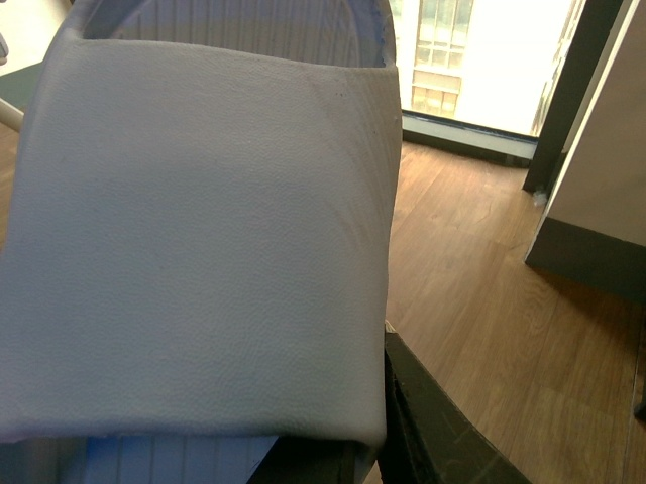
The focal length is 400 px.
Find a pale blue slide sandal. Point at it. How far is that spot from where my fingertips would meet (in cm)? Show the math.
Where the fingertips would meet: at (358, 332), depth ~ 10.2 cm
Pale blue slide sandal: at (203, 232), depth ~ 6.5 cm
Ahead = object depth - fingertip depth = 6.5 - 10.2 = -3.7 cm
Right of the fingertips ~ -2.8 cm
Down from the fingertips ~ -2.4 cm
Straight-line distance = sqrt(ahead**2 + right**2 + down**2) = sqrt((-3.7)**2 + (-2.8)**2 + (-2.4)**2) = 5.2 cm
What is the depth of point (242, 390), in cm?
5.9
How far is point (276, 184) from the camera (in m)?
0.067
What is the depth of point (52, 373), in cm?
6.1
